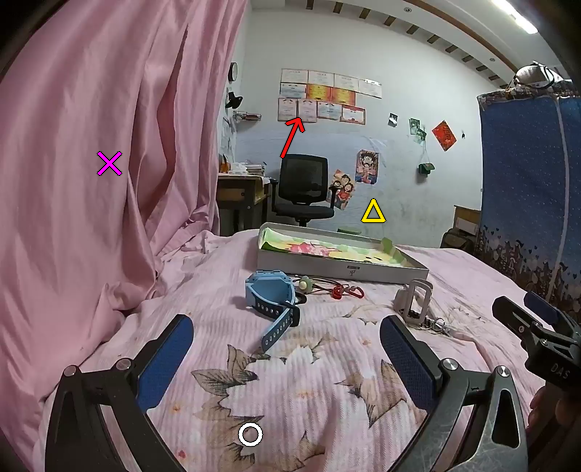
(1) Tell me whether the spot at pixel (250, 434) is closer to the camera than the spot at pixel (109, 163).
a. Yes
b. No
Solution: a. Yes
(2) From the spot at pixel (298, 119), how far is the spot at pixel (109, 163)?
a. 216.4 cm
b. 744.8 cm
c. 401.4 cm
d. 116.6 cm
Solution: a. 216.4 cm
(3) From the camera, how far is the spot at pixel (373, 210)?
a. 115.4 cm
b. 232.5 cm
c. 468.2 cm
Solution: b. 232.5 cm
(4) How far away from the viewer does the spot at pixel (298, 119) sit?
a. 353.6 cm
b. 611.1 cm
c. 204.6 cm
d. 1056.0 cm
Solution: c. 204.6 cm
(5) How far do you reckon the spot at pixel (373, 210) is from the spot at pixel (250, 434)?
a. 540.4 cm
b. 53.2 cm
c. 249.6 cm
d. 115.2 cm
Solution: c. 249.6 cm
